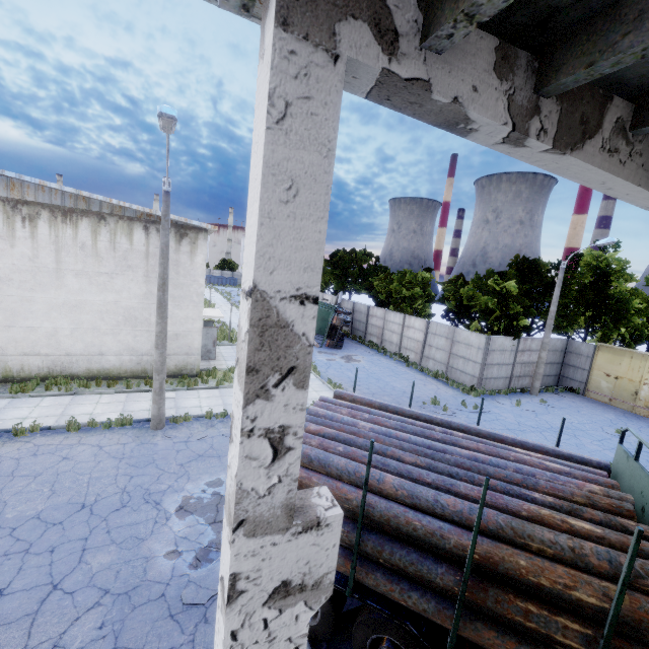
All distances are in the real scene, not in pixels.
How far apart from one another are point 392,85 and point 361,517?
5094 millimetres

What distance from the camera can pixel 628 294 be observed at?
25016mm

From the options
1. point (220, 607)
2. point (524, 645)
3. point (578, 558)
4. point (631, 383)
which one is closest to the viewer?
point (220, 607)

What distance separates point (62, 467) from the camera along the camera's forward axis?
948 cm

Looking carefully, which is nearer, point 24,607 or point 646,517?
point 646,517

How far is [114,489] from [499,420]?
666 inches

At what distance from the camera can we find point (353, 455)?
17.9ft

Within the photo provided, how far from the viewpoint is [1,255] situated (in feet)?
44.5

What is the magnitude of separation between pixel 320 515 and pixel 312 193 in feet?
6.72

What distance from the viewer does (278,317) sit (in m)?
1.78

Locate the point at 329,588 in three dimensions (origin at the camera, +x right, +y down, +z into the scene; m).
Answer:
(0.03, 1.90, 2.33)

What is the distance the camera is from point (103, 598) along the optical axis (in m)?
6.10

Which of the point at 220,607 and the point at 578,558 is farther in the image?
the point at 578,558

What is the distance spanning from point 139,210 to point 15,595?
13912mm

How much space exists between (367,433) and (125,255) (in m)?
14.8

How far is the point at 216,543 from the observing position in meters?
7.50

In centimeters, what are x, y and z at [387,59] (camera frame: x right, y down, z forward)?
(34, -144, 176)

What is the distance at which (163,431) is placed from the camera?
12.1 meters

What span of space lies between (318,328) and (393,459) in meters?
28.0

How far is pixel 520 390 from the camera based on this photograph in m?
22.2

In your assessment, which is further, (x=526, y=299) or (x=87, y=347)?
(x=526, y=299)

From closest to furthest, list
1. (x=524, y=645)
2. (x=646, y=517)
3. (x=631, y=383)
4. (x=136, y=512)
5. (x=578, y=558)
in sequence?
(x=578, y=558) < (x=524, y=645) < (x=646, y=517) < (x=136, y=512) < (x=631, y=383)

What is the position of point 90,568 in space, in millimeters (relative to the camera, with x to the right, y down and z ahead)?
(-4786, 4994, 6645)
